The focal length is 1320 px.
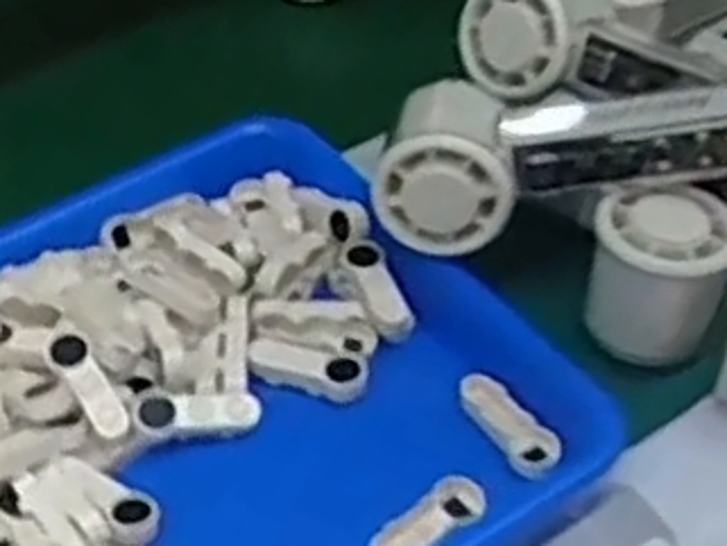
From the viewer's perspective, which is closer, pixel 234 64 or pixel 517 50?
pixel 517 50

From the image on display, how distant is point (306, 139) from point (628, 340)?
18.4 centimetres

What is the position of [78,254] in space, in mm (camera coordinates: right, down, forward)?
(-127, -8, 587)

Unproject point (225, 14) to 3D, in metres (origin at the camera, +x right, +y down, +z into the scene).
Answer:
(-0.081, -0.151, 0.771)

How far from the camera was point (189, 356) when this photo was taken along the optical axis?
21.19 inches

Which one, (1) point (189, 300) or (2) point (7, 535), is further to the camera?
(1) point (189, 300)

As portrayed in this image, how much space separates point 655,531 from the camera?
0.508 m

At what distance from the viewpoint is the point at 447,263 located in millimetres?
572

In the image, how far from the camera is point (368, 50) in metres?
0.791

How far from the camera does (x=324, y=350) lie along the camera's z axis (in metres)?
0.555

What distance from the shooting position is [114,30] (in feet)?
2.573

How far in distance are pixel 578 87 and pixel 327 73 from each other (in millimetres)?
215

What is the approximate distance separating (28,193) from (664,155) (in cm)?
33.9

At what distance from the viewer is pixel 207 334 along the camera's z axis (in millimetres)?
547

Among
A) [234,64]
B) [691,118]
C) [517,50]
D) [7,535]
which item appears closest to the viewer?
[7,535]

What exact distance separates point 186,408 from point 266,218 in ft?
0.375

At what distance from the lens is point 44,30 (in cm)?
79.7

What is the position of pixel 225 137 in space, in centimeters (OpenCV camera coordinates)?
(-6.6, -6.5, 63.3)

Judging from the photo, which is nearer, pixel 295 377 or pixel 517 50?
pixel 295 377

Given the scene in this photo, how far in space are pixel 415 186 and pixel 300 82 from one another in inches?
10.35

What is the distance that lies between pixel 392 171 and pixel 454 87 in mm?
62

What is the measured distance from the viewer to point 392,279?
57.7cm

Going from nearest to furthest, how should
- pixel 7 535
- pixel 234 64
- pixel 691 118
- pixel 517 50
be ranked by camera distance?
pixel 7 535 → pixel 691 118 → pixel 517 50 → pixel 234 64
